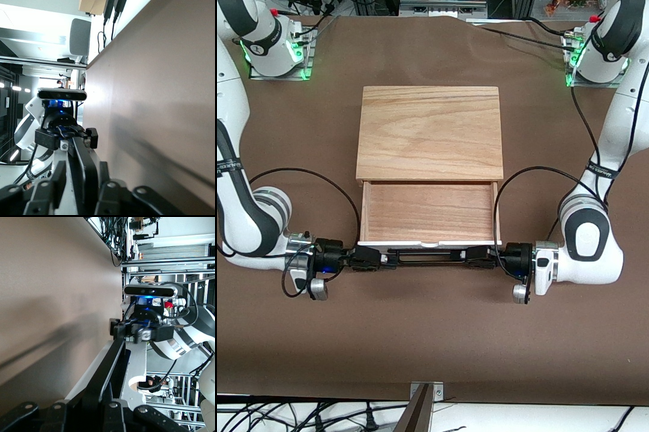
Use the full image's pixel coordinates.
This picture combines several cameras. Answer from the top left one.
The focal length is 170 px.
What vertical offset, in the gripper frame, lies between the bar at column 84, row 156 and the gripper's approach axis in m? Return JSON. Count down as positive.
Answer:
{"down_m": -0.016}
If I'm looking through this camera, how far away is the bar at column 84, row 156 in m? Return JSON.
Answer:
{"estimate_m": 0.158}
